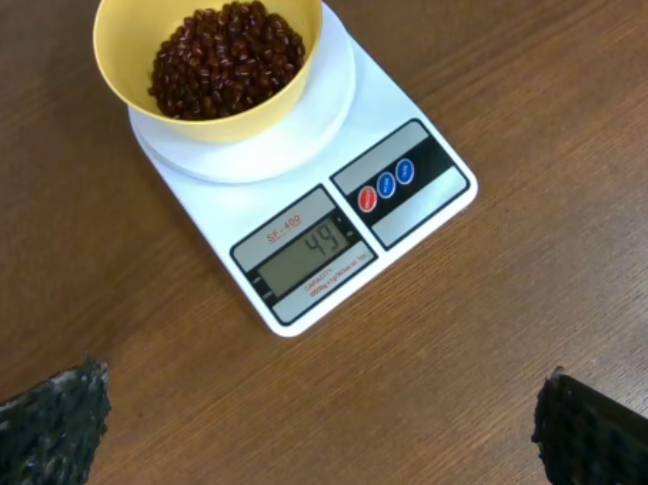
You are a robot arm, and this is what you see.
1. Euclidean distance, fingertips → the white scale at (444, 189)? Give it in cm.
20.8 centimetres
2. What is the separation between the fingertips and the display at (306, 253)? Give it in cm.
17.6 centimetres
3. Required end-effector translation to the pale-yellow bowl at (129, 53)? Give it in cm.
left by 11.2 centimetres, up by 4.9 centimetres, forward by 20.5 centimetres
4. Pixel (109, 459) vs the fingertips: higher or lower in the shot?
lower
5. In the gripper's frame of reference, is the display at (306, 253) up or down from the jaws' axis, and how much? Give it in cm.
down by 5.7 centimetres
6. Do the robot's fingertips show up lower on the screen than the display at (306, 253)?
yes
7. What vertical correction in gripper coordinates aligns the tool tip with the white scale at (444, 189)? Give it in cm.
down by 2.8 centimetres
